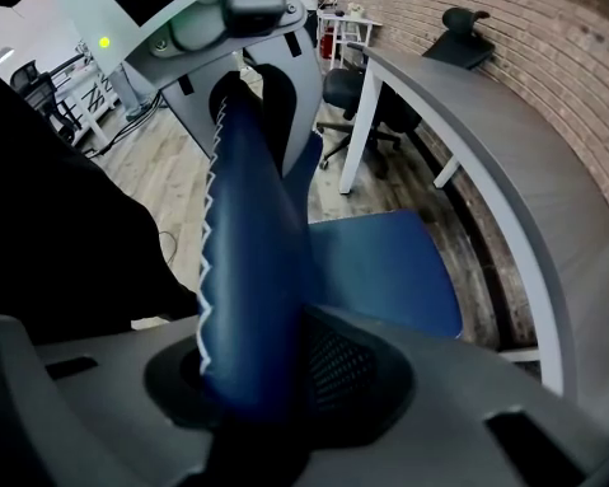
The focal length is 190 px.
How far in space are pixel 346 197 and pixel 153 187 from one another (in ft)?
4.151

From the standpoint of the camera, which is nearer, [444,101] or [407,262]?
[444,101]

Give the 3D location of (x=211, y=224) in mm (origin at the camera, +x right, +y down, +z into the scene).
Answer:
(-40, -7, 76)

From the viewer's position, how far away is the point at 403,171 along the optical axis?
1185 mm

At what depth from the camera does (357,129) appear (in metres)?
0.704

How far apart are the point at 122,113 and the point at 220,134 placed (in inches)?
119.32

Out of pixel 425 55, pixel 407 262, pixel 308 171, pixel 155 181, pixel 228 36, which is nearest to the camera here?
pixel 228 36

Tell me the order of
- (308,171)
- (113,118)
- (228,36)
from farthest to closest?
(113,118) > (308,171) > (228,36)

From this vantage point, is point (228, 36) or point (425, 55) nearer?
point (228, 36)

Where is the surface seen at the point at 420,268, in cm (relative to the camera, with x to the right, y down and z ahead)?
(29.2, 7.1, 46.1)

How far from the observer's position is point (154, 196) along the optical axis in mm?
991

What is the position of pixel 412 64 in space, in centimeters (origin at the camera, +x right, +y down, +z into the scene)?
(33.7, -49.5, 37.7)

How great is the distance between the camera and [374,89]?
53.0cm

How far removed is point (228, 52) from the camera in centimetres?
6.5

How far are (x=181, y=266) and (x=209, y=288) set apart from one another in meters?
0.976

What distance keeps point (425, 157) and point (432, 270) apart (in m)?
1.188

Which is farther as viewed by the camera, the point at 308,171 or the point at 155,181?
the point at 155,181

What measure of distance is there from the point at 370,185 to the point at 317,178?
332 mm

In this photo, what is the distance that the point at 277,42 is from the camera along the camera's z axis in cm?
7.0

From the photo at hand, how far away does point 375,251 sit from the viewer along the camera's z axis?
0.477m

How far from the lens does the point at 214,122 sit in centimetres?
9.4

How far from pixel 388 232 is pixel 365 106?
0.487 metres

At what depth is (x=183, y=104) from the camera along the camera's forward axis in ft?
0.254
